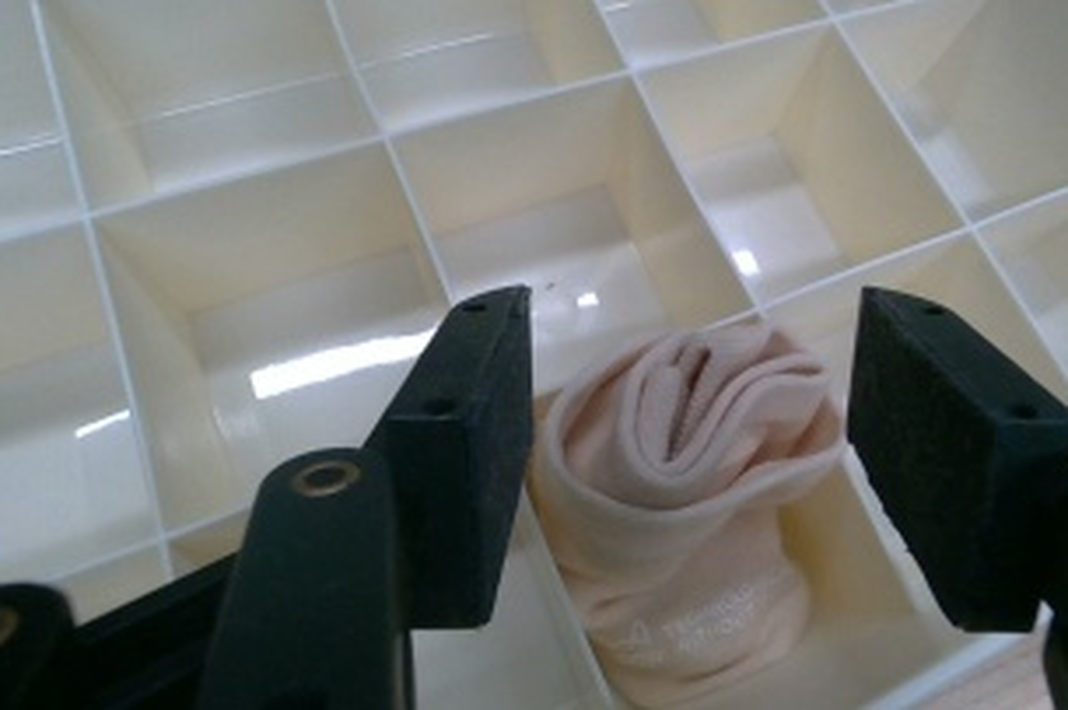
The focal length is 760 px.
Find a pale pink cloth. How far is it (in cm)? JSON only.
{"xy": [695, 428], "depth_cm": 12.7}
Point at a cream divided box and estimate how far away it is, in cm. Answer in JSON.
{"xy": [278, 113], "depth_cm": 20.8}
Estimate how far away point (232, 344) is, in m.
0.183
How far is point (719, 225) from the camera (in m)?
0.217
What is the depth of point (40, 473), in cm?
16.6
